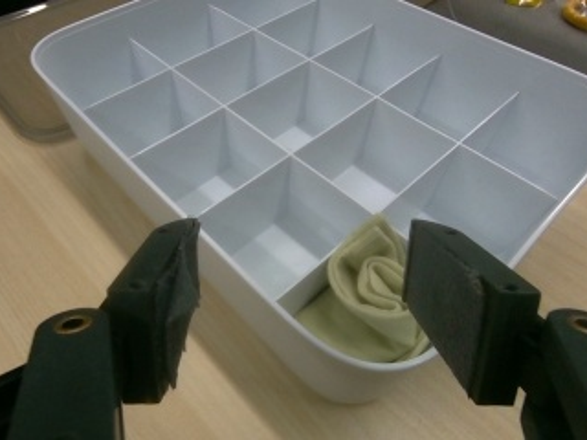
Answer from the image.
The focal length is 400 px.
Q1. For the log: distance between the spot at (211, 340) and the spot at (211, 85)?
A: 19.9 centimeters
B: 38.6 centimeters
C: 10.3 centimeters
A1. A

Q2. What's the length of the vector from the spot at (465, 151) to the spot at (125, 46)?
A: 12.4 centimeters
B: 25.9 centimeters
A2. B

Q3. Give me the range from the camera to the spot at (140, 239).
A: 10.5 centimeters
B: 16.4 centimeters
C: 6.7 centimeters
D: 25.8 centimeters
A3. D

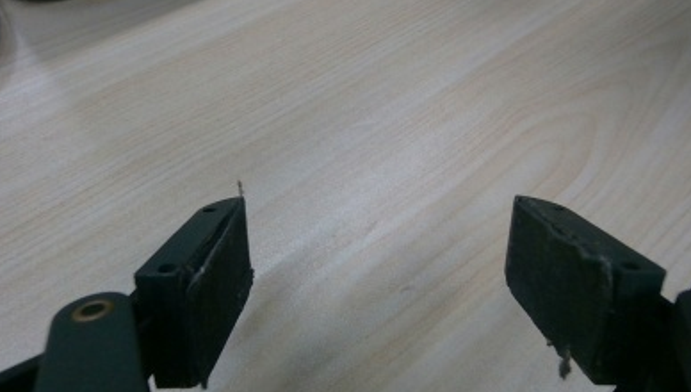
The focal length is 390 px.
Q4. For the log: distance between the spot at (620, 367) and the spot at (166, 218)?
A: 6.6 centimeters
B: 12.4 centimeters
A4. B

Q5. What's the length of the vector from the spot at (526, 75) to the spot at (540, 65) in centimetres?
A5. 1.1 centimeters

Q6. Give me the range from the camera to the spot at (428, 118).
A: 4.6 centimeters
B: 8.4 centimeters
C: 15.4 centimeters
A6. C

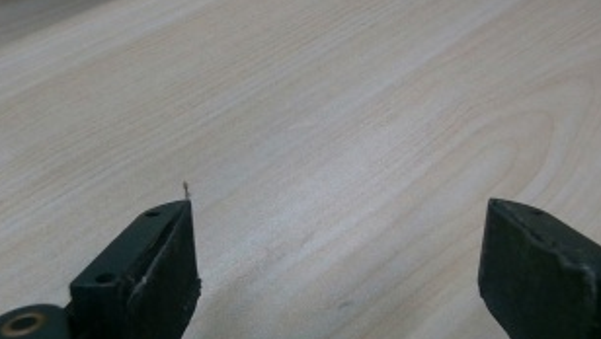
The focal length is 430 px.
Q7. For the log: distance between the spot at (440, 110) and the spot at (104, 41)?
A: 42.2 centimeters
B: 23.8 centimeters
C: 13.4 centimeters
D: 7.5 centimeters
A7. C

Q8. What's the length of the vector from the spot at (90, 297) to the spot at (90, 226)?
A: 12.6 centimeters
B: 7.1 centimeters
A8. B

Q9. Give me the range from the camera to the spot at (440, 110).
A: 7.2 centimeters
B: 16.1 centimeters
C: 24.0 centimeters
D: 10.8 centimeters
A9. B

